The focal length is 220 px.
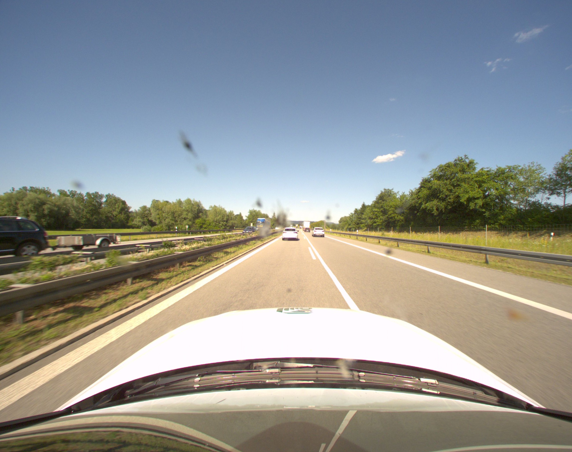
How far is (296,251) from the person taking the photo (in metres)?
13.1

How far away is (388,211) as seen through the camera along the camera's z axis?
259 ft

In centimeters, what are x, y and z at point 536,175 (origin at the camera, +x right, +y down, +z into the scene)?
(3612, -720, 3032)

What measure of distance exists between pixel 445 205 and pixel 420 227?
1389 centimetres

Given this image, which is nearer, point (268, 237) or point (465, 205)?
point (268, 237)

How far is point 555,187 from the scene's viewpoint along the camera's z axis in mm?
26536

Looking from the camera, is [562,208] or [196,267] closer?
[196,267]

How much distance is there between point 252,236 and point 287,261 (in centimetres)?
999

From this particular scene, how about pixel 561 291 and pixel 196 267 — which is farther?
pixel 196 267

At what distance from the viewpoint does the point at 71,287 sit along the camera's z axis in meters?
3.58

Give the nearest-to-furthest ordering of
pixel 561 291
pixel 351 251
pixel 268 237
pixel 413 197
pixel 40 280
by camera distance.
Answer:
pixel 40 280 → pixel 561 291 → pixel 351 251 → pixel 268 237 → pixel 413 197

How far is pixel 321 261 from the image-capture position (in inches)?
372

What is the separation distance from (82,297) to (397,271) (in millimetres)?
8180

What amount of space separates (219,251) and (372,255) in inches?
316

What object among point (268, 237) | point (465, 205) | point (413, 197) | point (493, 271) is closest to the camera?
point (493, 271)

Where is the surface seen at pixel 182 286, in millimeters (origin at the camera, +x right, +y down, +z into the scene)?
(-2630, 1528, 5635)

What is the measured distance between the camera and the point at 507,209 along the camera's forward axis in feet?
118

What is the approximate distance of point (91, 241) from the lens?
1263 centimetres

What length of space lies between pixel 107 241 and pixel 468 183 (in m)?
54.2

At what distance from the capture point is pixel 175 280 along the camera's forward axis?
5.90 metres

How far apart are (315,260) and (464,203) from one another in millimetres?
45748

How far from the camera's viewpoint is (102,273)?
13.3 ft

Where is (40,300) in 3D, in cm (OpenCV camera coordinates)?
(-342, 103, 313)
